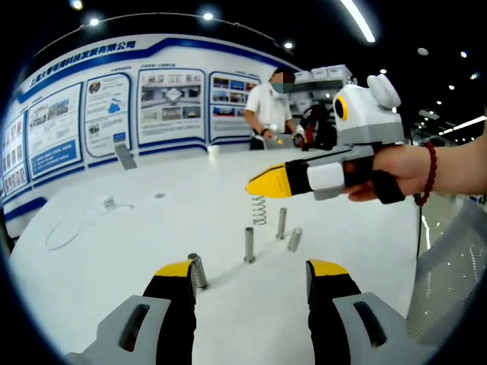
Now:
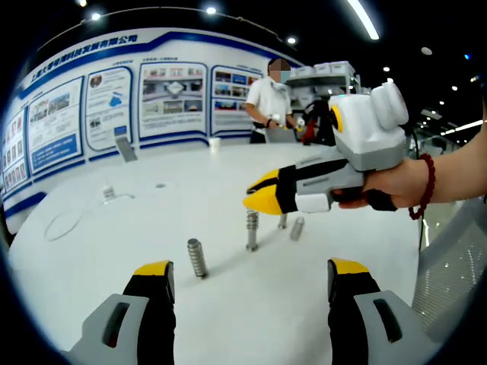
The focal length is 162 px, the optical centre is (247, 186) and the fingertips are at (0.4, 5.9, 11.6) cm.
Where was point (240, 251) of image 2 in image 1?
[238, 263]
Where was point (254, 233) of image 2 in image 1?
[251, 245]
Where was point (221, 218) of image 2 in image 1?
[220, 230]
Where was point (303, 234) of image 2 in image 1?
[301, 245]
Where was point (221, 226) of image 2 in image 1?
[219, 238]
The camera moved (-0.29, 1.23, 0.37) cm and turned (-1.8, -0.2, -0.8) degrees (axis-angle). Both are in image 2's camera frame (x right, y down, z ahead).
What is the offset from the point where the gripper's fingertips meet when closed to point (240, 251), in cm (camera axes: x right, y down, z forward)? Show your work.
Match in image 1: (238, 263)
Lens distortion: small
With the camera's turn undone = (238, 263) rotated by (1.8, 0.2, 0.8) degrees = (238, 257)
Parallax in y = 257 - 251 = 6 px, too small to triangulate
Depth by eye ≈ 21.8 cm
Right of the camera ≈ -1.1 cm
Down from the camera ≈ 9.3 cm
Offset = (right, down, depth) - fingertips = (-1.1, 9.3, 21.8) - (0.4, 5.9, 11.6) = (-1.5, 3.4, 10.2) cm
Between the fingers? no
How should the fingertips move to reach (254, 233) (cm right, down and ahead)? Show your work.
Match in image 1: (251, 245)
Lens distortion: small
With the camera's turn undone = (251, 245) rotated by (1.8, 0.2, 0.8) degrees = (251, 239)
Parallax in y = 239 - 233 = 6 px, too small to triangulate
Depth by eye ≈ 20.7 cm
Right of the camera ≈ 0.9 cm
Down from the camera ≈ 6.2 cm
Offset = (right, down, depth) - fingertips = (0.9, 6.2, 20.7) - (0.4, 5.9, 11.6) = (0.5, 0.3, 9.1) cm
Between the fingers? no
